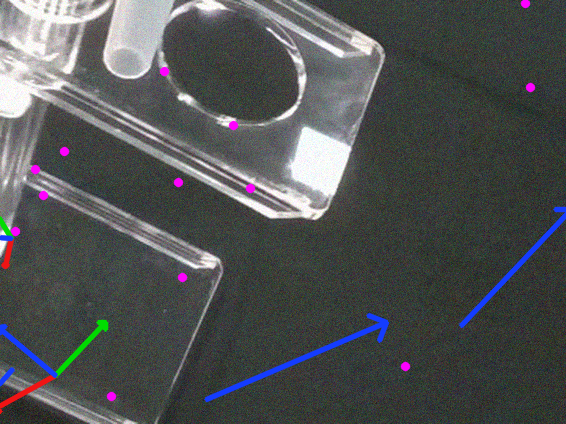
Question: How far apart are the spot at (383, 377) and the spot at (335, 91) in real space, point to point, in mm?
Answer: 219 millimetres

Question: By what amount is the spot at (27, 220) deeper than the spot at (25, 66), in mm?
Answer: 177 millimetres

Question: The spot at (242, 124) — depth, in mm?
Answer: 282 millimetres

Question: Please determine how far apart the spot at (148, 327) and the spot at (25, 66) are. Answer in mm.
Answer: 199 millimetres

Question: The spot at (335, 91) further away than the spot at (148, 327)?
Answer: no

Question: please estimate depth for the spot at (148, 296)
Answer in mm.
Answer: 450 millimetres

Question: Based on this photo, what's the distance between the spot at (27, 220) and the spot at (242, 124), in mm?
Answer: 196 millimetres

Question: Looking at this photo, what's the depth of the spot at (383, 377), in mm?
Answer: 482 millimetres

